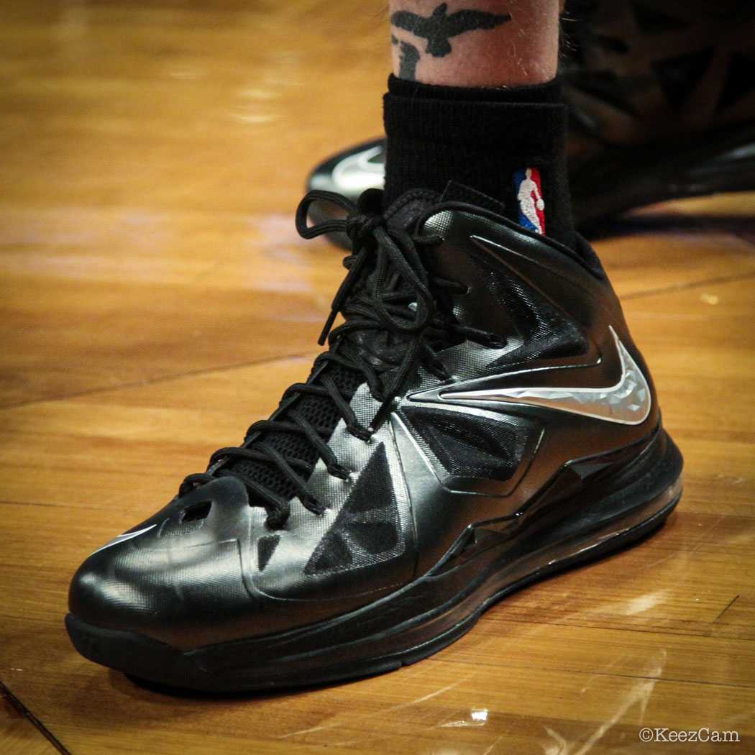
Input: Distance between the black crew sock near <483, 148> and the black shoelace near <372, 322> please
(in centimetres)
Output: 10cm
